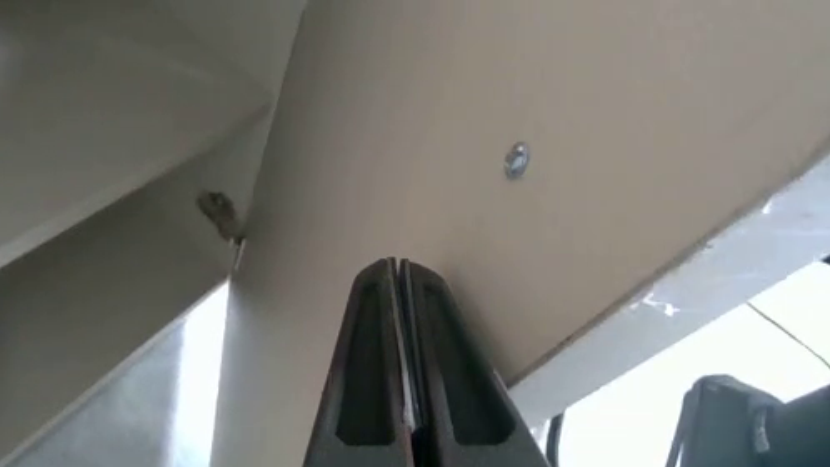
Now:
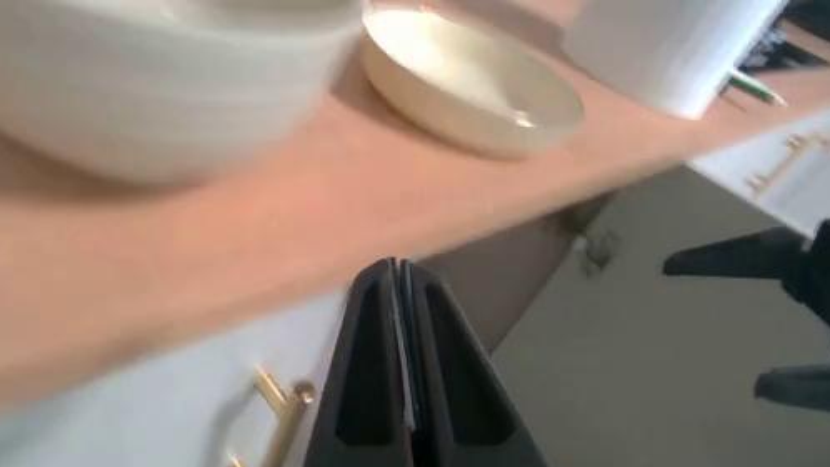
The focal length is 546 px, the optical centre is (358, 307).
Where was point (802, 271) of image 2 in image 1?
out of view
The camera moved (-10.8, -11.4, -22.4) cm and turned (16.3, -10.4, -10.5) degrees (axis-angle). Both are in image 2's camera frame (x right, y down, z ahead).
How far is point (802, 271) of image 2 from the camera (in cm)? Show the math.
Match in image 1: out of view, so can't triangulate
Depth: about 31.4 cm
